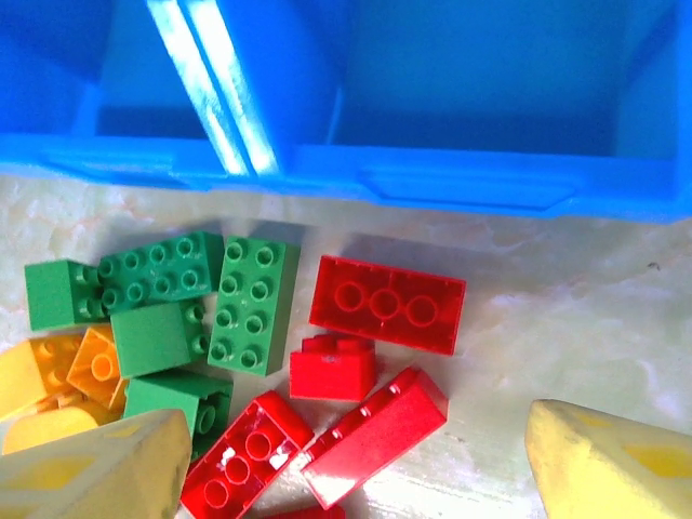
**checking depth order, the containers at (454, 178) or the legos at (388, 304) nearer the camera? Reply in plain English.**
The containers sits closer.

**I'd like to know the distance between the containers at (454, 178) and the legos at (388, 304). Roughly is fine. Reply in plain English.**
roughly 0.06 metres

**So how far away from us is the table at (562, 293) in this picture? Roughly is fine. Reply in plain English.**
Its depth is about 0.18 metres.

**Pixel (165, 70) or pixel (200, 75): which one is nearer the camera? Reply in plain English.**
Pixel (200, 75) is closest.

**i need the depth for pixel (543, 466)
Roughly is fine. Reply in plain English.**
Pixel (543, 466) sits about 0.09 metres away.

